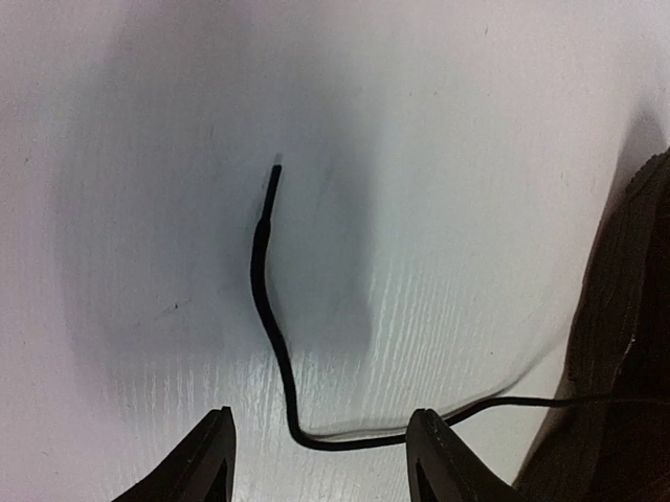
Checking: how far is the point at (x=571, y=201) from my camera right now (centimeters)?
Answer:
Roughly 14.1 centimeters.
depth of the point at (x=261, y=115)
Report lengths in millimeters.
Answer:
105 millimeters.
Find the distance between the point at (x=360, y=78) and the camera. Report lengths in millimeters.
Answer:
It's about 110 millimeters away.
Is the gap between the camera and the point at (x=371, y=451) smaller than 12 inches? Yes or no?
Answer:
yes
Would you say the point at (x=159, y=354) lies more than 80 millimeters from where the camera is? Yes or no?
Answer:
yes
